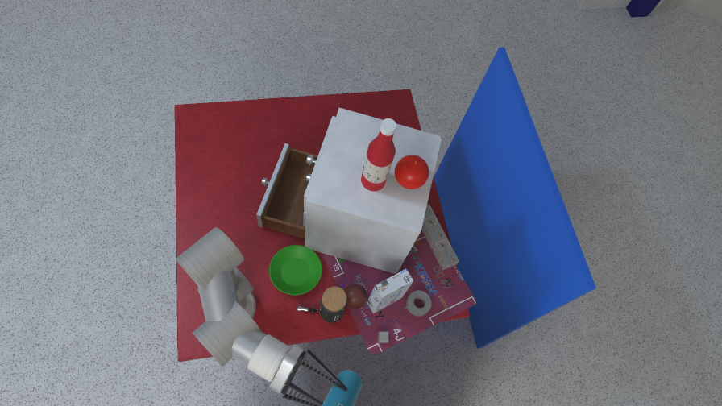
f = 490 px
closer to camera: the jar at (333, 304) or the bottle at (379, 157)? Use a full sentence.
Comparing the jar at (333, 304) and the bottle at (379, 157), the smaller distance from the camera belongs to the bottle.
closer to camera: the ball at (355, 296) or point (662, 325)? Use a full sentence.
Comparing the ball at (355, 296) and point (662, 325), the smaller distance from the camera belongs to the ball at (355, 296).
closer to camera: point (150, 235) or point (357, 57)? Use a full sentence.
Comparing point (150, 235) and point (357, 57), the smaller distance from the camera belongs to point (150, 235).
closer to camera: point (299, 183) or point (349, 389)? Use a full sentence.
Comparing point (299, 183) and point (349, 389), the smaller distance from the camera belongs to point (349, 389).
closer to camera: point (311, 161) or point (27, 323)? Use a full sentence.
Comparing point (311, 161) and point (27, 323), the smaller distance from the camera belongs to point (311, 161).
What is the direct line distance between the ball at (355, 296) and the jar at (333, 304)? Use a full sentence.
The actual distance between the ball at (355, 296) and the jar at (333, 304) is close to 0.10 metres.
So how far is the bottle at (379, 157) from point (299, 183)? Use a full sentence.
Measured point to point, the bottle at (379, 157) and point (299, 183) are 0.50 metres apart.
